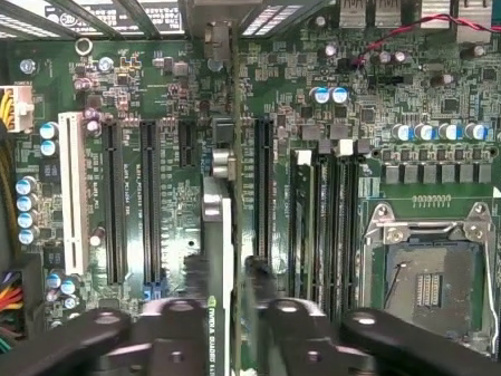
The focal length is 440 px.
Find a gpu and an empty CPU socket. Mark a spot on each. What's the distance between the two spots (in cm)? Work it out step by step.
Gpu: pixel (218, 231), depth ≈ 17.1 cm
Empty CPU socket: pixel (430, 282), depth ≈ 24.6 cm
Difference in the image plane ≈ 13.1 cm
Depth difference = 24.6 − 17.1 = 7.5 cm
Total distance = √(difference in the image plane² + depth difference²) = √(13.1² + 7.5²) = 15.1 cm
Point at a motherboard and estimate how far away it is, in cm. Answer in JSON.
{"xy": [161, 87], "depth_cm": 23.5}
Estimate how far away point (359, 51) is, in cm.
23.3
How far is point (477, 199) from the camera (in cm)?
24.3
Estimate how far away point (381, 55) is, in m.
0.223
